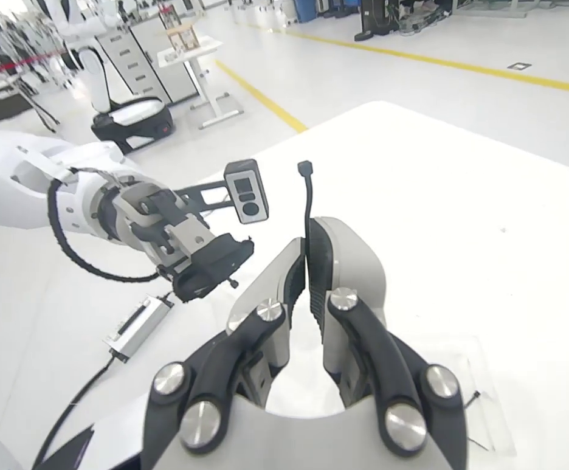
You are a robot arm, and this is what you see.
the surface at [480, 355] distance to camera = 268 millimetres
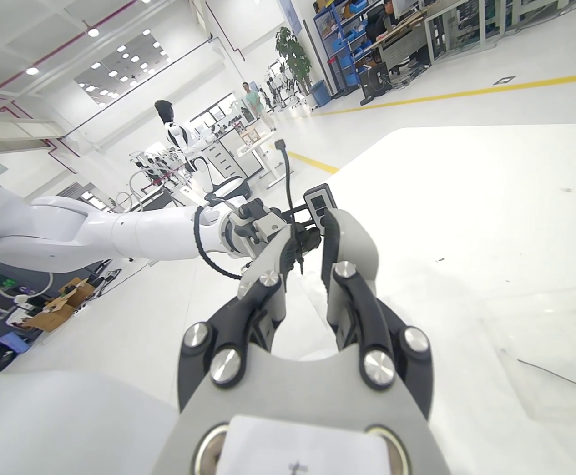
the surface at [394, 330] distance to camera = 70 millimetres
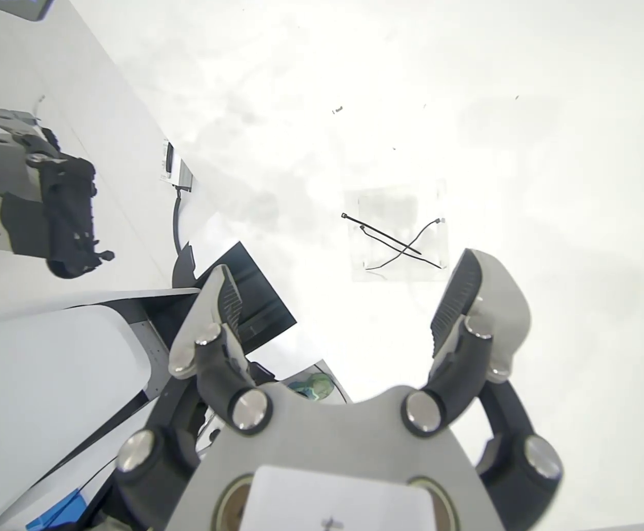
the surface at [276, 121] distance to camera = 269 millimetres
